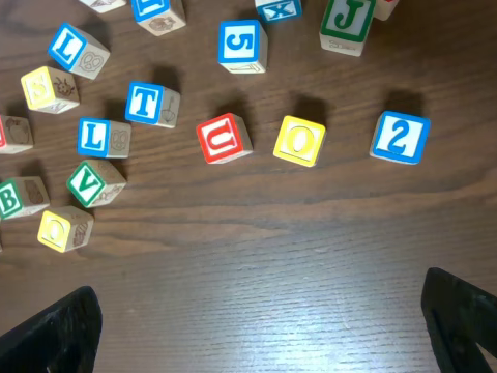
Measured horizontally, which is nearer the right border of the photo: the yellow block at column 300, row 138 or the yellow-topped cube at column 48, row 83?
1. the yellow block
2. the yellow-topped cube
1.

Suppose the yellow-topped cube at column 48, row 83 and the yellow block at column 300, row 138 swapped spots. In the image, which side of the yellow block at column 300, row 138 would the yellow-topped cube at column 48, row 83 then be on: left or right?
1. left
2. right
2.

